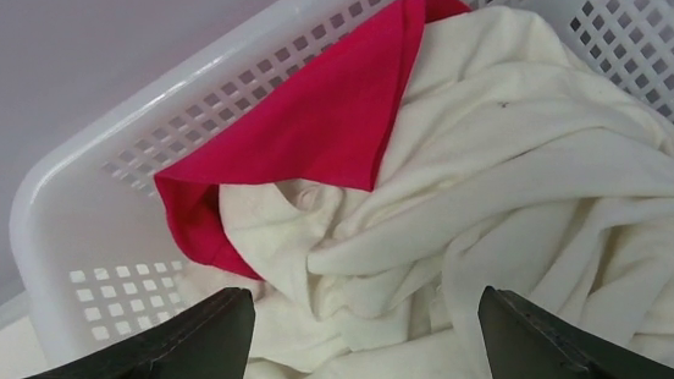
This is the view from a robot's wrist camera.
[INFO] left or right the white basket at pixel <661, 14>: right
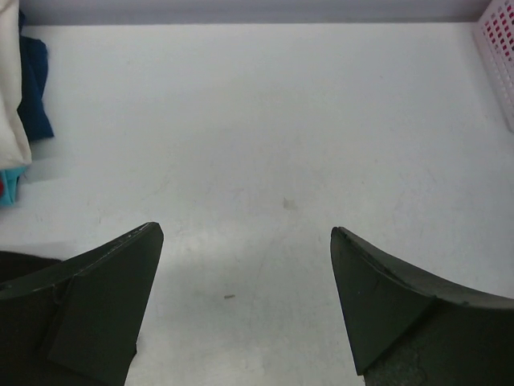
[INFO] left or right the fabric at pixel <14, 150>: left
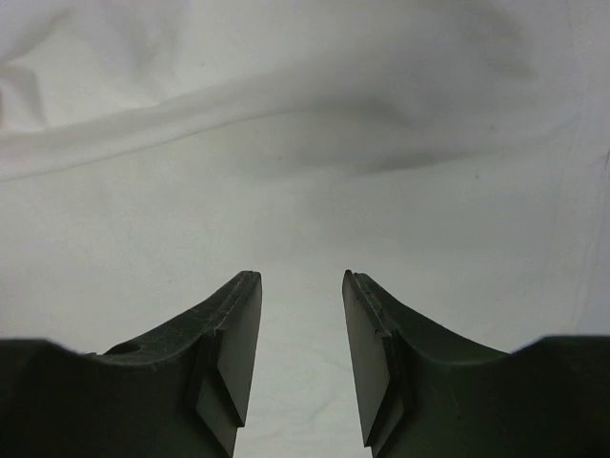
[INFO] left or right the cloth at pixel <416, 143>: right
